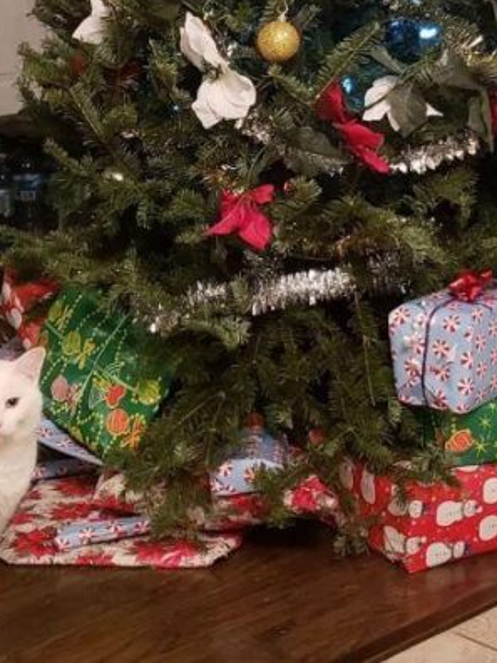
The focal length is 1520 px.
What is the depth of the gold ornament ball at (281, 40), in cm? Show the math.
Edges: (279, 17), (279, 63)
Physical span ≈ 6.6 cm
Apparent span = 63 - 17 = 46 px
Distance = focal length * physical span / apparent span = 1520 * 6.6 / 46 = 218.1 cm
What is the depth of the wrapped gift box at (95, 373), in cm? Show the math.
Edges: (99, 297), (100, 458)
Physical span ≈ 26.0 cm
Apparent span = sqrt((100 - 99)^2 + (458 - 297)^2) = 161 px
Distance = focal length * physical span / apparent span = 1520 * 26.0 / 161 = 245.5 cm
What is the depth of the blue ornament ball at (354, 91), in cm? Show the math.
Edges: (354, 75), (354, 111)
Physical span ≈ 5.6 cm
Apparent span = 111 - 75 = 36 px
Distance = focal length * physical span / apparent span = 1520 * 5.6 / 36 = 236.4 cm
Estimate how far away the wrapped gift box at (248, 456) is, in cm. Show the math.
Edges: (267, 429), (214, 495)
Physical span ≈ 13.2 cm
Apparent span = sqrt((267 - 214)^2 + (495 - 429)^2) = 85 px
Distance = focal length * physical span / apparent span = 1520 * 13.2 / 85 = 236.0 cm
